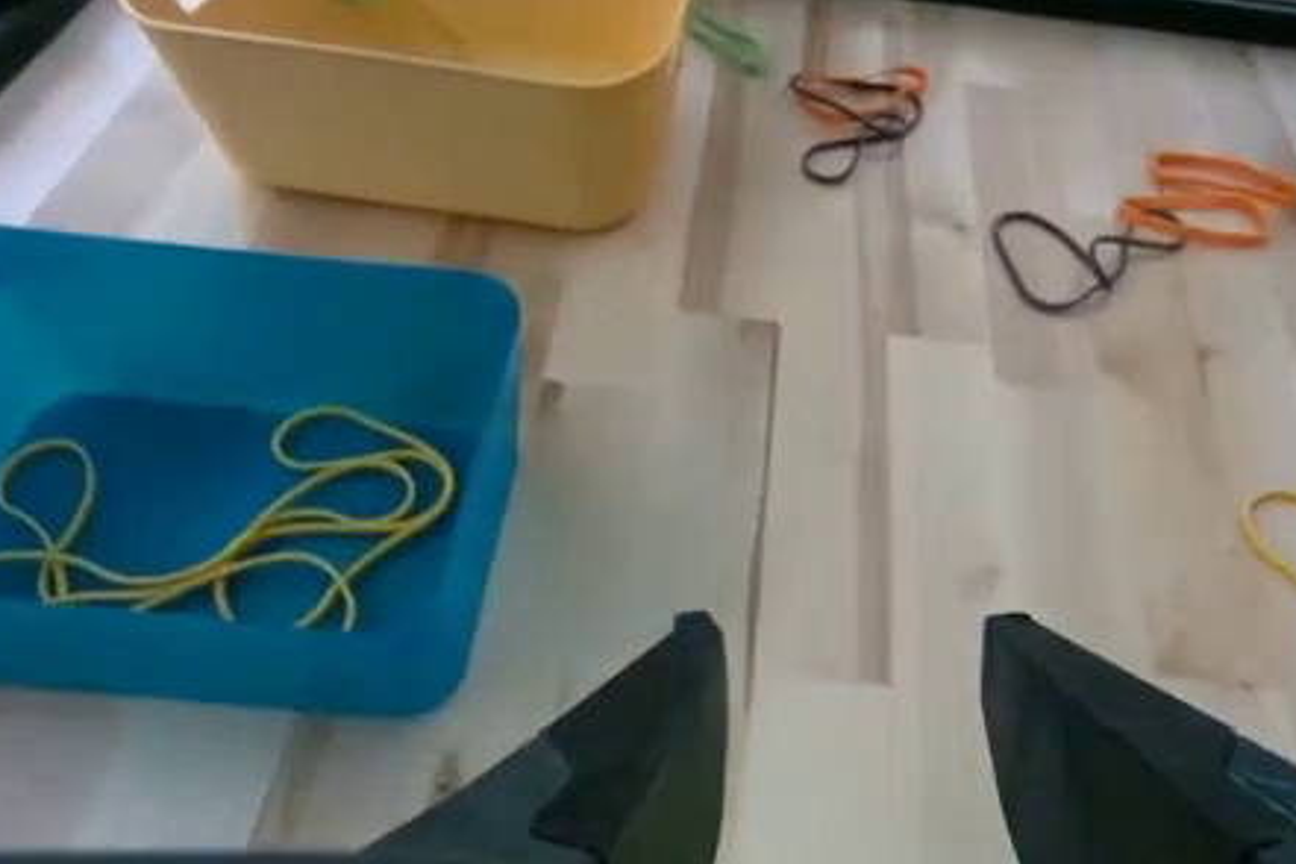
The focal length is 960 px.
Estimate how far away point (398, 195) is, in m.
0.392
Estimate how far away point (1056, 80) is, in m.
0.515
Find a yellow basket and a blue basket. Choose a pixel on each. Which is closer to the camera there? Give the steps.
Yellow basket: at (465, 98), depth ≈ 34.4 cm
Blue basket: at (10, 336), depth ≈ 30.6 cm
Compare the depths: 30.6 < 34.4
Closer to the camera: blue basket
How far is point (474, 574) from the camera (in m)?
0.276
